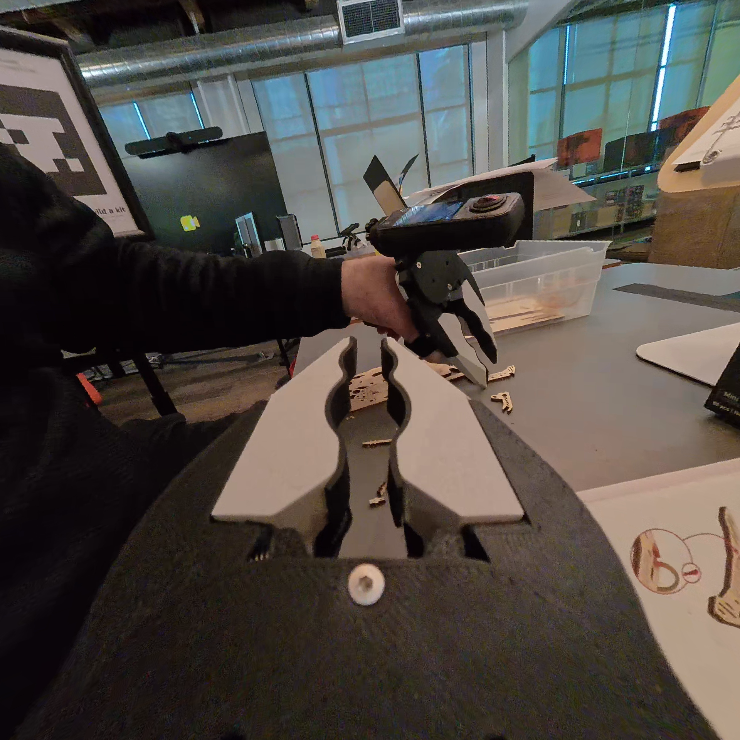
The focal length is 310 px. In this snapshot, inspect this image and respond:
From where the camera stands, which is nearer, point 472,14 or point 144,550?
point 144,550

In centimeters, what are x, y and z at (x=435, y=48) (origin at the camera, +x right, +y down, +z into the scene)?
(86.4, -422.7, 408.1)

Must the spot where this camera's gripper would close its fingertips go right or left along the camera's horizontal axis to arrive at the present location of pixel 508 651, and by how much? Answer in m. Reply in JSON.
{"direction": "right", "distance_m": 0.018}

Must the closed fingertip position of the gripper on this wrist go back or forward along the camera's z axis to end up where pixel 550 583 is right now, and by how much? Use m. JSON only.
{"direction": "back", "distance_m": 0.099}

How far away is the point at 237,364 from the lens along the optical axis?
270.0 centimetres

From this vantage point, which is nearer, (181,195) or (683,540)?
(683,540)

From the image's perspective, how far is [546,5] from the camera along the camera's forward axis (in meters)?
3.210

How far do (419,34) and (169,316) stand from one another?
197.33 inches

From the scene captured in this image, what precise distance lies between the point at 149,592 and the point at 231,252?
13.066 feet

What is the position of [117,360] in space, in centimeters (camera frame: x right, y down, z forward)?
(-36.3, -1.4, 44.6)

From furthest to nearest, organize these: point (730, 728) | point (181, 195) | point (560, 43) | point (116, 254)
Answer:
point (560, 43) → point (181, 195) → point (116, 254) → point (730, 728)

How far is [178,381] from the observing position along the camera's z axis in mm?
2578

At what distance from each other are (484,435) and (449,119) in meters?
5.818

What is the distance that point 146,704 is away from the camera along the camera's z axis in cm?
3.8

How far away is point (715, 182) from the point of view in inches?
10.70

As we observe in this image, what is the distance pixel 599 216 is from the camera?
14.853 feet

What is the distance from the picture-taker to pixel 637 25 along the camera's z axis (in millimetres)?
3916

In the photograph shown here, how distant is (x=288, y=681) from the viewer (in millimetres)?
40

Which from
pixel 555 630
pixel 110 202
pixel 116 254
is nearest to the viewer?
pixel 555 630

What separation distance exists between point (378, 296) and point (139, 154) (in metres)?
4.010

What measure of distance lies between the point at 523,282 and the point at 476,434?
40.6 cm

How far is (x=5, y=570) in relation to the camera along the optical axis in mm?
148

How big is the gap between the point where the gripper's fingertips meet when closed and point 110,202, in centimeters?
73.7

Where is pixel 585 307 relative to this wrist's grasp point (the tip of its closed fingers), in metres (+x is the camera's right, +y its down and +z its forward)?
(0.318, -0.077, 0.307)

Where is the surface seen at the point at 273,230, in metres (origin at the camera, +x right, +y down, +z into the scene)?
(-1.093, -1.578, 3.515)

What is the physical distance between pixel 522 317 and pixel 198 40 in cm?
489.6

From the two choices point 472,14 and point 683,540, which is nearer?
point 683,540
